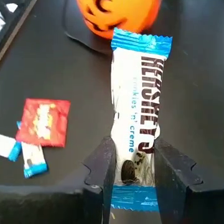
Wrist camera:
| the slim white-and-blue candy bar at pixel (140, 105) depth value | 114 millimetres |
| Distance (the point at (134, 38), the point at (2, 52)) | 410 millimetres |
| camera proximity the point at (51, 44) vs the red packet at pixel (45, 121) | The red packet at pixel (45, 121) |
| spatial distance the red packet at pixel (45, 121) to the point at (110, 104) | 111 millimetres |
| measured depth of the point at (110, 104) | 344 millimetres |
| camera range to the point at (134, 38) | 127 millimetres |
